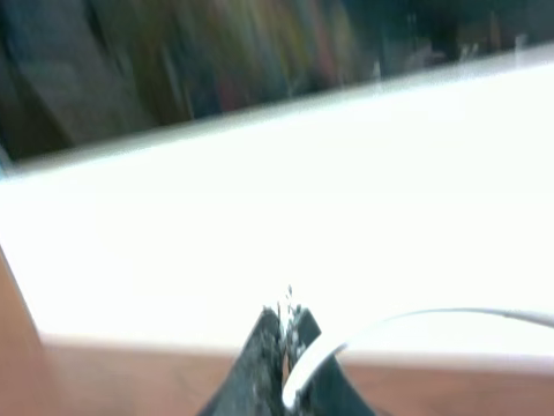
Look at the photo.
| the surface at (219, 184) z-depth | 59 cm |
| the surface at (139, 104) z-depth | 65 cm |
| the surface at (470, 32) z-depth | 44 cm |
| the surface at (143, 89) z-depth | 64 cm |
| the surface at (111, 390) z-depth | 64 cm |
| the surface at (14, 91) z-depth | 76 cm |
